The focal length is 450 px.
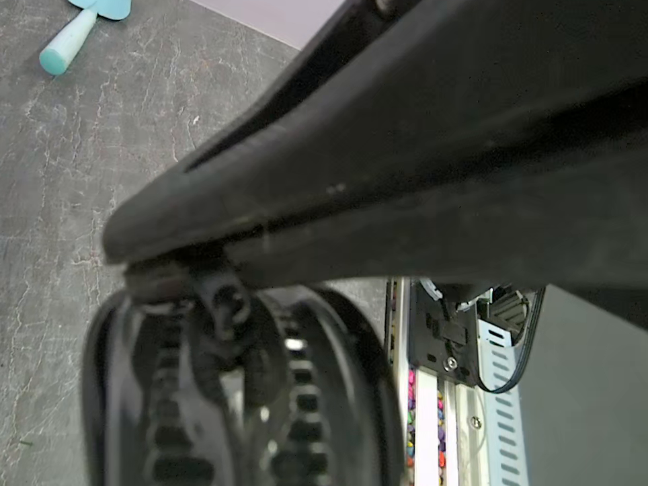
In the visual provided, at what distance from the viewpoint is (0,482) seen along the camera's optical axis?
0.27m

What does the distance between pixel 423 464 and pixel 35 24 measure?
1.805 ft

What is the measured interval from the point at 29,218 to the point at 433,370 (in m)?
0.38

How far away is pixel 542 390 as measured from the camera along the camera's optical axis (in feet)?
1.65

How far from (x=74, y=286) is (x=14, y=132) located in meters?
0.15

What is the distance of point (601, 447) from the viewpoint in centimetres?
50.5

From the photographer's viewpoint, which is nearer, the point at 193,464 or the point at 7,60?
the point at 193,464

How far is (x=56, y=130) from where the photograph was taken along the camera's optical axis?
0.39 metres

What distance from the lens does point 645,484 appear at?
0.51 metres

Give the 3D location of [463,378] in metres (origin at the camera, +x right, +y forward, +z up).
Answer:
(0.123, 0.459, -0.115)

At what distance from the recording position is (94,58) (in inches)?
17.49

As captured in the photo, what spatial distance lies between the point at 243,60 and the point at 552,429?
491 mm

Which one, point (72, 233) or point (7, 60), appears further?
point (7, 60)

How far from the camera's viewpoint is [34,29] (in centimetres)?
42.6

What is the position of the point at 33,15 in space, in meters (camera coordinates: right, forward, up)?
(-0.318, 0.434, 0.234)

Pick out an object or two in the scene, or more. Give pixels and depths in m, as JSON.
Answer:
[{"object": "round zip case", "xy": [227, 469], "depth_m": 0.073}]

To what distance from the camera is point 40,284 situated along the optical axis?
0.33m
